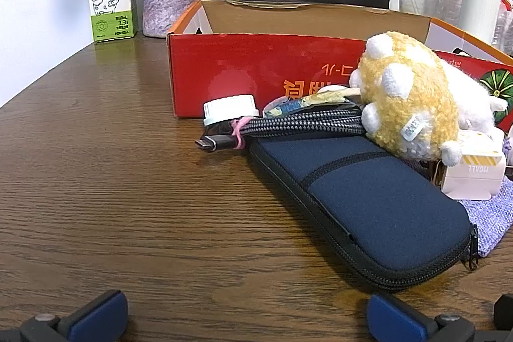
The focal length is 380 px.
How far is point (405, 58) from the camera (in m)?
0.21
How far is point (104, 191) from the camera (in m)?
0.22
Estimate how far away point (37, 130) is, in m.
0.30
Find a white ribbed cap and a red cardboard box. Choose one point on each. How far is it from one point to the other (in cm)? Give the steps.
White ribbed cap: at (237, 106), depth ≈ 26.1 cm
Red cardboard box: at (268, 52), depth ≈ 26.8 cm
Gap in the image plane ≈ 5.1 cm
Depth gap = 26.8 − 26.1 = 0.7 cm
Straight-line distance = √(gap in the image plane² + depth gap²) = √(5.1² + 0.7²) = 5.1 cm
